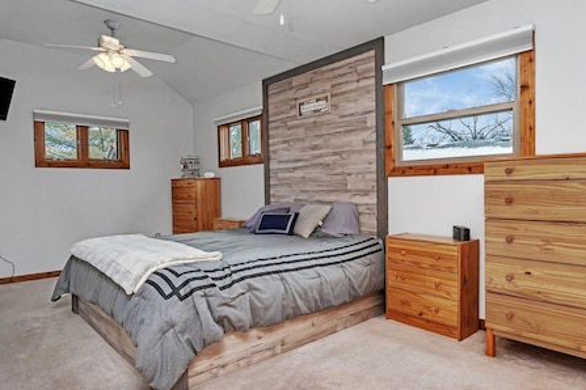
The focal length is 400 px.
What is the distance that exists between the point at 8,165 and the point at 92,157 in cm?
97

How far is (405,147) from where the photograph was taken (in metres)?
3.57

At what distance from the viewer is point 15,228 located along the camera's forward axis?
4882mm

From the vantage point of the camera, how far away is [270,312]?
250 cm

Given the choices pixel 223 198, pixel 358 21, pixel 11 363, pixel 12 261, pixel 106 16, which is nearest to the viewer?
pixel 11 363

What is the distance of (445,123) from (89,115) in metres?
4.48

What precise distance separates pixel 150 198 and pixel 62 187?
1.16 metres

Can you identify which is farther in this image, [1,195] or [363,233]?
[1,195]

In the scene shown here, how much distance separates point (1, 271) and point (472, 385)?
508 cm

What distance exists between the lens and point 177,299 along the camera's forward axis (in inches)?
85.8

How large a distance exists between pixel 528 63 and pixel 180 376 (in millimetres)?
2951

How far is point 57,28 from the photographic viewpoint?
14.6 ft

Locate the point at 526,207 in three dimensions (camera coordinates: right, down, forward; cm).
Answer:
(138, 7, 233)

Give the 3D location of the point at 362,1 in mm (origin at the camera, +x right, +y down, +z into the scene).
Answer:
(514, -1416, 2937)

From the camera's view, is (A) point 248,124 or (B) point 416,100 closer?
(B) point 416,100

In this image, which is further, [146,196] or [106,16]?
[146,196]

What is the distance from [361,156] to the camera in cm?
389

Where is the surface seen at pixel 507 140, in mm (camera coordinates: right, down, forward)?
(1593, -402, 2922)

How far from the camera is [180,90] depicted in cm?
624

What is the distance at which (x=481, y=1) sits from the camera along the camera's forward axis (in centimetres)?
294

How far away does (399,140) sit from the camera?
359 centimetres

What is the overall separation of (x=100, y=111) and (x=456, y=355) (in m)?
5.19

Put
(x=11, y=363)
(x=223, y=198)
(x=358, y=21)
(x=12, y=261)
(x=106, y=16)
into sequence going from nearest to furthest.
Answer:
1. (x=11, y=363)
2. (x=358, y=21)
3. (x=106, y=16)
4. (x=12, y=261)
5. (x=223, y=198)
